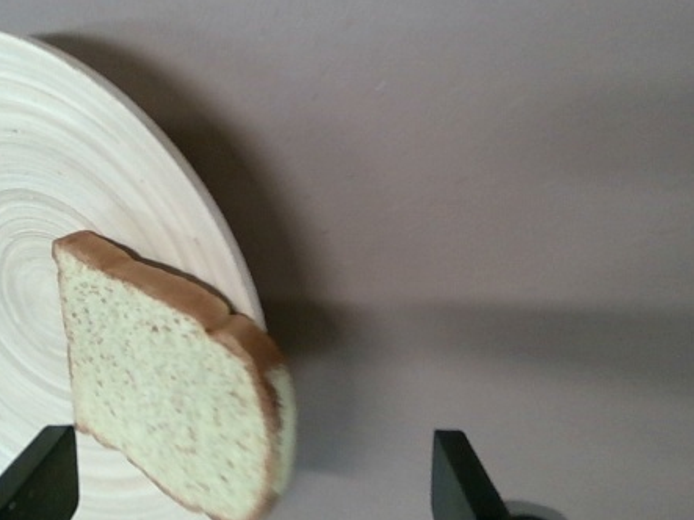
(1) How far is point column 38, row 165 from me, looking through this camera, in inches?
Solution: Roughly 11.4 in from the viewpoint.
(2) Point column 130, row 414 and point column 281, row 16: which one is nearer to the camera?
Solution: Point column 281, row 16 sits closer.
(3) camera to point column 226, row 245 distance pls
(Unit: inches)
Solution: It's roughly 10.1 in from the lens.
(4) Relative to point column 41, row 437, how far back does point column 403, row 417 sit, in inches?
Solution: Roughly 6.4 in.
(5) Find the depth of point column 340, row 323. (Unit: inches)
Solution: Somewhere near 11.5 in.
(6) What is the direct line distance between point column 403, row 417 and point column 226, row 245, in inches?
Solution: It's about 4.8 in.
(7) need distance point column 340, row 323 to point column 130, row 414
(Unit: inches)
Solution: That's roughly 4.6 in.
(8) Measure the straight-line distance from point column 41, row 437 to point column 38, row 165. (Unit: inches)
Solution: Somewhere around 7.6 in.
